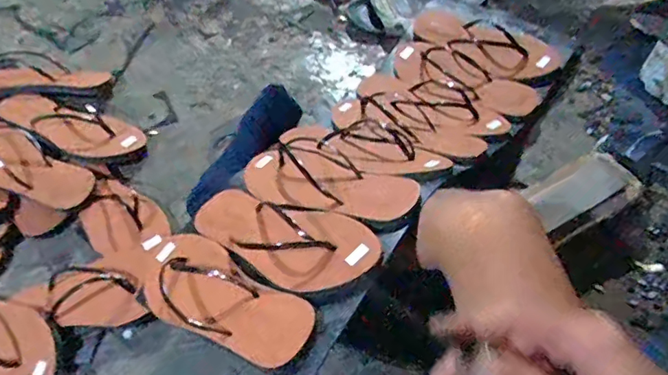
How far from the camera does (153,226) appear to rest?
722 mm

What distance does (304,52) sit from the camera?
935 mm

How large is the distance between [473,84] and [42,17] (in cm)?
85.8

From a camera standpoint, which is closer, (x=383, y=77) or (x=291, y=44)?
(x=383, y=77)

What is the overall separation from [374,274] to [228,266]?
162 mm

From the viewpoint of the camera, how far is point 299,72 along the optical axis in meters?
0.901

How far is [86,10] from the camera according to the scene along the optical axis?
0.998 meters

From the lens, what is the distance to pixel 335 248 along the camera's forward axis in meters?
0.516

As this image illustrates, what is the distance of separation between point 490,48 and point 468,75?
73 millimetres

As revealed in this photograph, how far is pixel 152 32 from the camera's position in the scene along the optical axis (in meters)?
0.979

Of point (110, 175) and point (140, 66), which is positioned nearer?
point (110, 175)

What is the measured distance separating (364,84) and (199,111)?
11.06 inches

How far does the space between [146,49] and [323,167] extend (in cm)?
52.9

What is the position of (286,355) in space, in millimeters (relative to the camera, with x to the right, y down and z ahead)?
(-43, 154, 468)

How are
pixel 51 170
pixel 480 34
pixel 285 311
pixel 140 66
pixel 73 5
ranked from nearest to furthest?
pixel 285 311
pixel 51 170
pixel 480 34
pixel 140 66
pixel 73 5

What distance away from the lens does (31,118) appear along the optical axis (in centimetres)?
81.1

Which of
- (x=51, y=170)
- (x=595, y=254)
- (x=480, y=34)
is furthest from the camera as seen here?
(x=480, y=34)

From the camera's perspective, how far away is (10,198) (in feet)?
2.424

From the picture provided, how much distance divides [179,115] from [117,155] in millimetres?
123

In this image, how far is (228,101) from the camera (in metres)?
0.863

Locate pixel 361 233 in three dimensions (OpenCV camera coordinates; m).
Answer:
(0.028, 0.047, 0.519)

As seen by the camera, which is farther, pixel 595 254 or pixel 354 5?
pixel 354 5

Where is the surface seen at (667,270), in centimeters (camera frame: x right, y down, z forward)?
(41.3, 10.3, 63.2)
